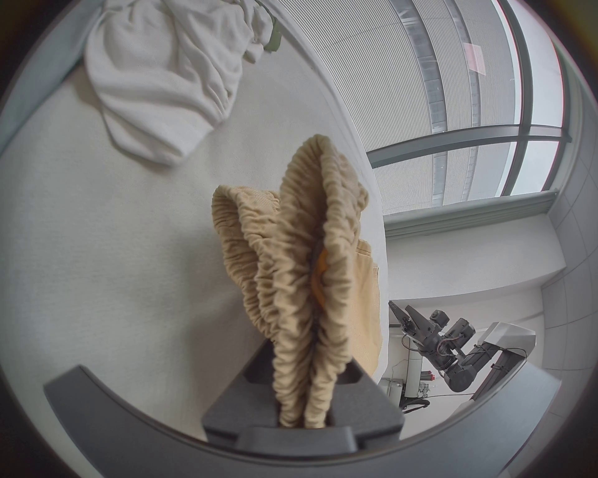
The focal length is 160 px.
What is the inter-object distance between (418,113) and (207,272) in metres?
1.497

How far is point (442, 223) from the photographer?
142.4 cm

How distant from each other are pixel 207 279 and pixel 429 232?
218.3 centimetres

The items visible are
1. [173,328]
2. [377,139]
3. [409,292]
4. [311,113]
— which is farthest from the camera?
[409,292]

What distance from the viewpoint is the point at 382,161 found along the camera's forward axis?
1.151m

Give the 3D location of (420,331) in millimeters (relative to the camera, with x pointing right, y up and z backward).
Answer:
(245, -185, -246)

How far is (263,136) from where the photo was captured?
0.436ft

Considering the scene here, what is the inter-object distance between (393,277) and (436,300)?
59.8 cm

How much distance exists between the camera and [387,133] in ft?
3.353

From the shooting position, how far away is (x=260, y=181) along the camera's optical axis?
0.413 ft

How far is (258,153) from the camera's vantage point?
0.417 ft

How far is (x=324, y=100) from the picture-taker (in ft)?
1.069

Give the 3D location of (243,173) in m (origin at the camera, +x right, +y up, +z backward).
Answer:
(-0.041, 0.049, -0.113)

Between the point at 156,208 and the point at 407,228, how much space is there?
2.062 meters

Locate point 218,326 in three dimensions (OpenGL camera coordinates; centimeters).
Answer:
(-4.6, -5.1, -8.1)

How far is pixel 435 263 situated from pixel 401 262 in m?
0.407

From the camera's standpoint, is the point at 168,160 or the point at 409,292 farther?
the point at 409,292

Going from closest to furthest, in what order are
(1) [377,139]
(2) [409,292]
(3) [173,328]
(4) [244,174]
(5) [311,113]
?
(3) [173,328], (4) [244,174], (5) [311,113], (1) [377,139], (2) [409,292]

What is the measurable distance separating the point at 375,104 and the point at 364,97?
100 millimetres

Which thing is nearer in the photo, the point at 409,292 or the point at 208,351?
the point at 208,351

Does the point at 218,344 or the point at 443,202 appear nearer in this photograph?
the point at 218,344

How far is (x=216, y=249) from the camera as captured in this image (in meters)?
0.089

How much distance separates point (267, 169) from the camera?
0.439ft
